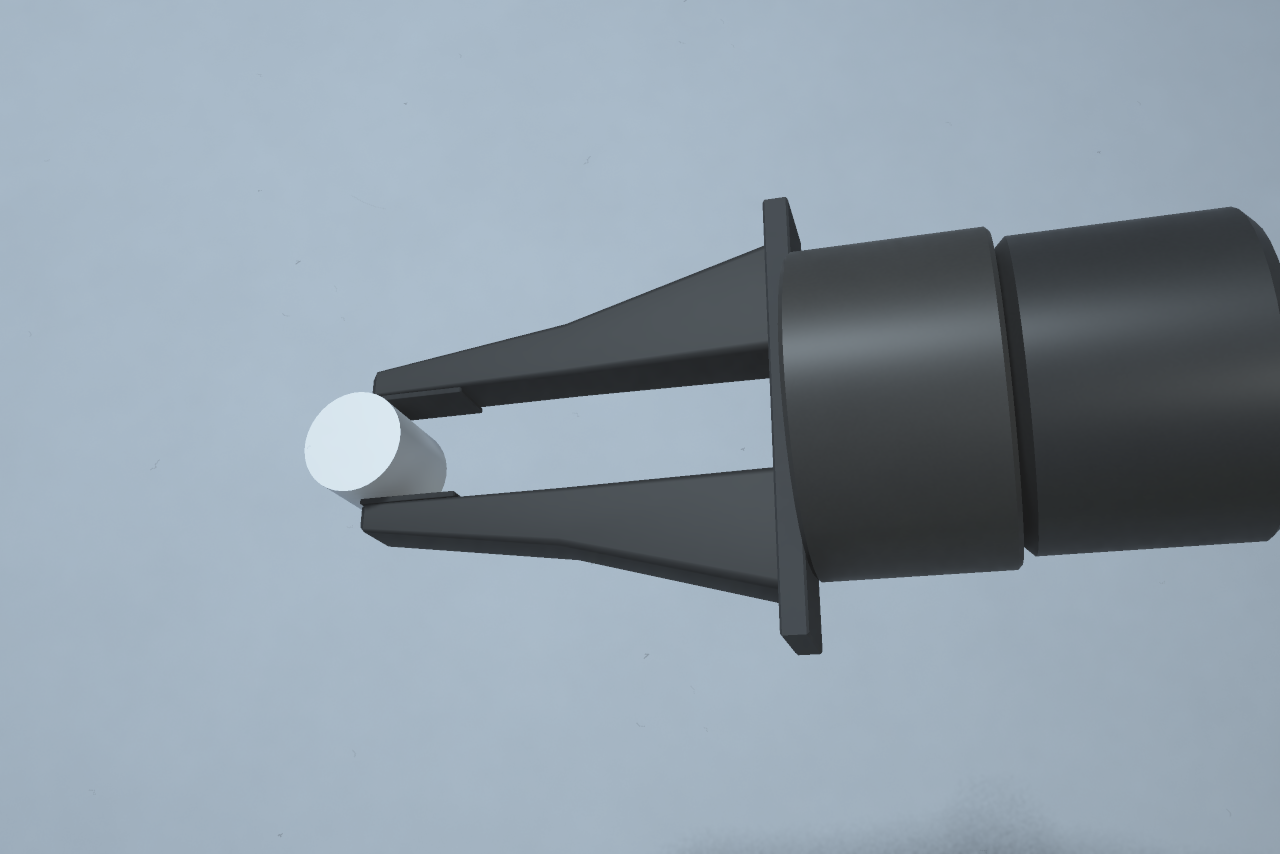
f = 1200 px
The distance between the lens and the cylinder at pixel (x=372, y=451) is 28.3 cm.
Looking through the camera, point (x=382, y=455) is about 28.2 cm away.
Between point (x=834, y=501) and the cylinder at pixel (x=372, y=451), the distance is 11.2 cm.
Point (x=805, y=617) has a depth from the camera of 24.4 cm.
